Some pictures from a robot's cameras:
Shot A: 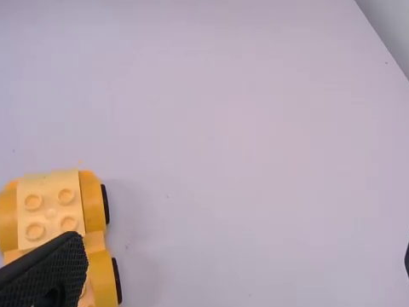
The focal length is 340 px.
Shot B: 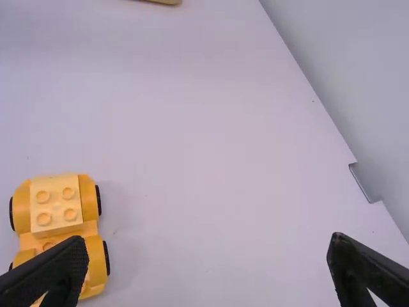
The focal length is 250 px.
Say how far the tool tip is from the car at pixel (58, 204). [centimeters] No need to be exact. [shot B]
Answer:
About 13 cm from the car at pixel (58, 204).
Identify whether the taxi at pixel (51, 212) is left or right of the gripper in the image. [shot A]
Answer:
Left, judging by the image.
